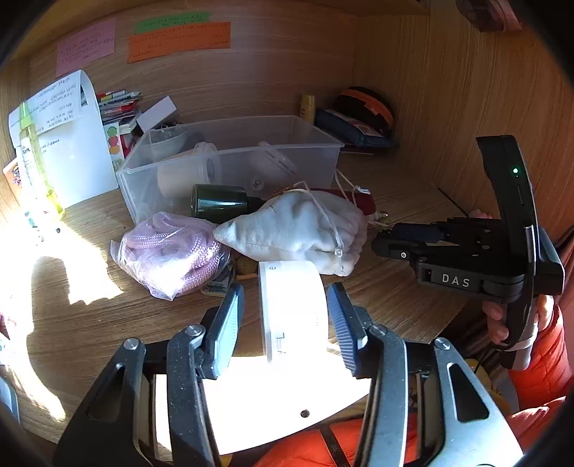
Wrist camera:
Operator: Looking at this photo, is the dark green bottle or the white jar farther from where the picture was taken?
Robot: the dark green bottle
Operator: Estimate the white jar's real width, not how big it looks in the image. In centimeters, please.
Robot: around 3.4 cm
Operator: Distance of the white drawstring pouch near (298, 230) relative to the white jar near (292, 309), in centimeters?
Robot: around 6.2 cm
